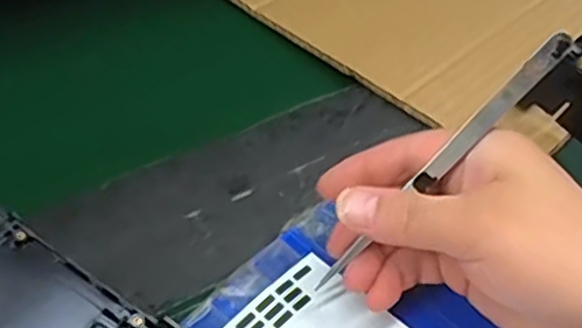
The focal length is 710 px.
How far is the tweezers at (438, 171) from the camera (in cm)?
27.1
